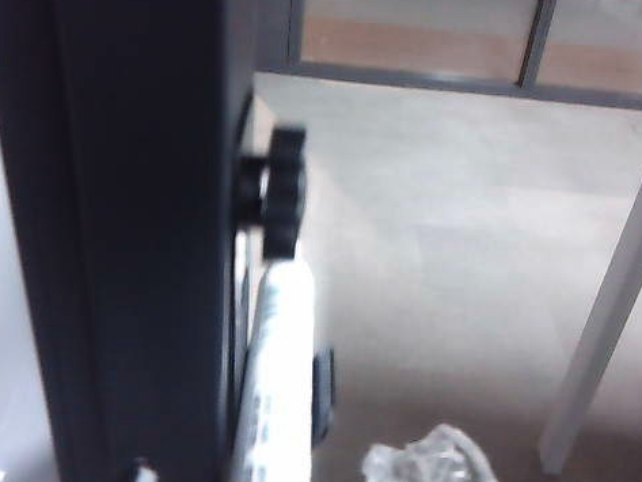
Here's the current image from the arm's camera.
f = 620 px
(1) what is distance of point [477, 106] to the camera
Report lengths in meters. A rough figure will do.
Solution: ~2.46 meters
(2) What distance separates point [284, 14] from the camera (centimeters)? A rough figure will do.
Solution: ~234 centimeters
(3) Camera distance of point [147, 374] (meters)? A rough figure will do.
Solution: ~0.11 meters
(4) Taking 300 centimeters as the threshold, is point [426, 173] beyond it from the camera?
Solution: no
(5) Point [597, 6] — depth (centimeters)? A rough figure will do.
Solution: ~234 centimeters
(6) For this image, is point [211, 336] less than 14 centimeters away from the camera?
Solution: yes
